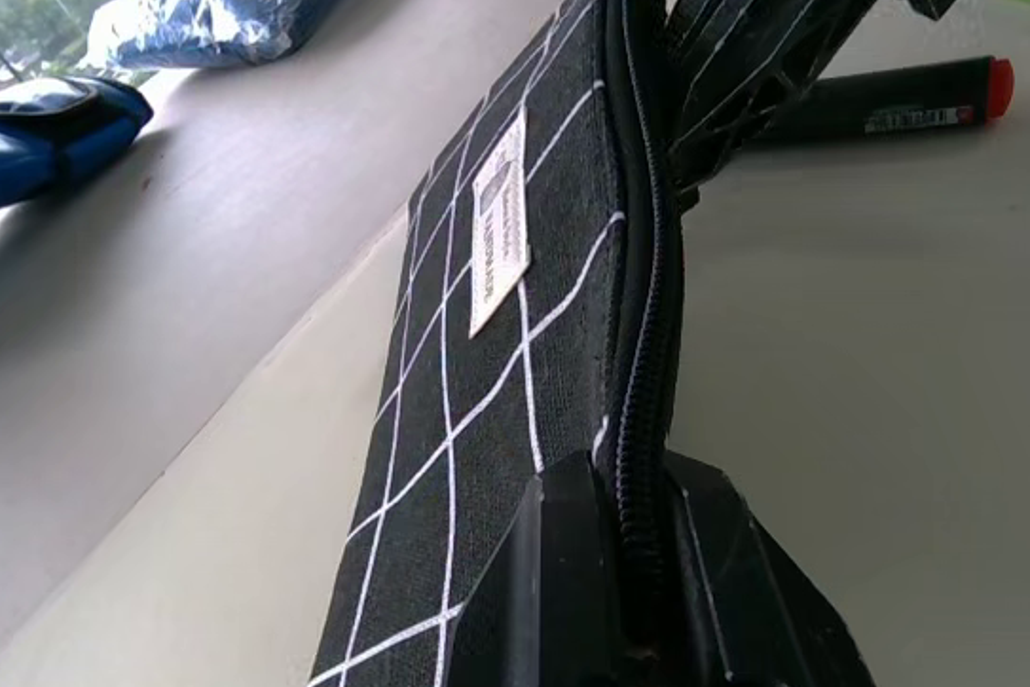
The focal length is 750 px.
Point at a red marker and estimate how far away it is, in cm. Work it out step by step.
Location: (862, 120)
Edge pixels: (877, 73), (884, 135)
Size in the image = √((884 − 877)² + (135 − 73)²) = 62 px
True size ≈ 1.7 cm
Depth = focal length × true size ÷ size in the image = 750 × 1.7 ÷ 62 = 20.6 cm
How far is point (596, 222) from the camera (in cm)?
12.2
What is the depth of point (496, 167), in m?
0.18
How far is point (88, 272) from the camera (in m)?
0.34
